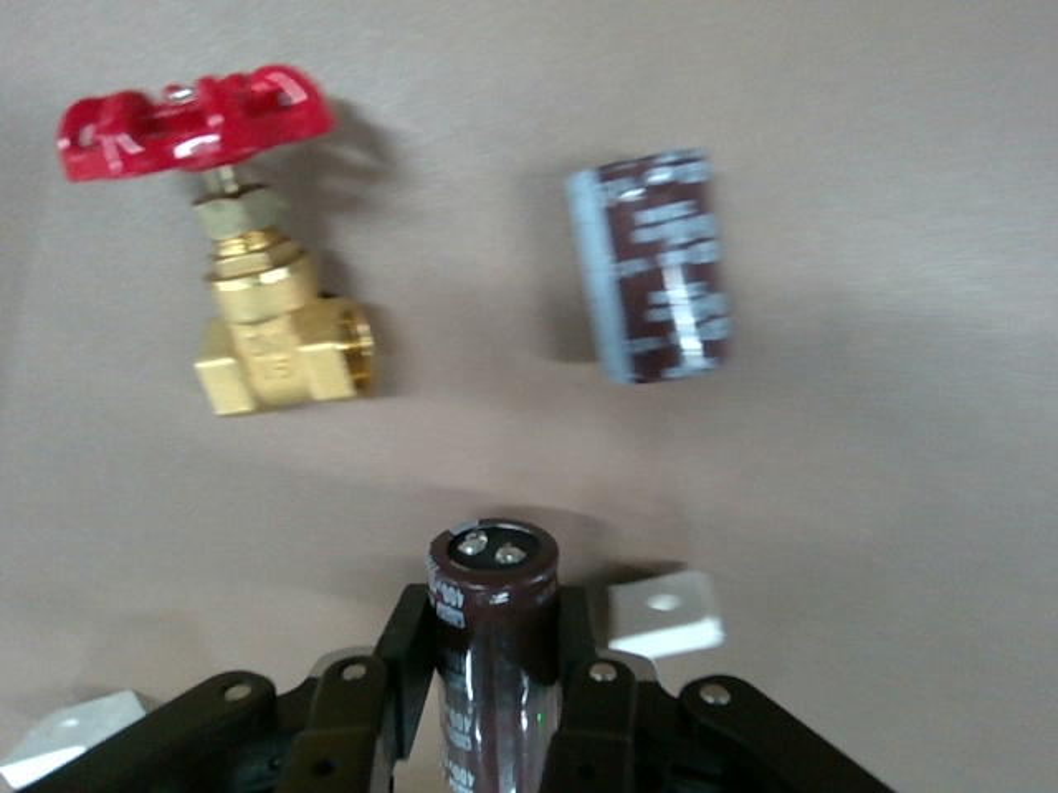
1. Determine the physical width of the capacitor at <645, 222>.
29 millimeters
2. How long is the capacitor at <645, 222>, measured along its longest visible side?
46 millimeters
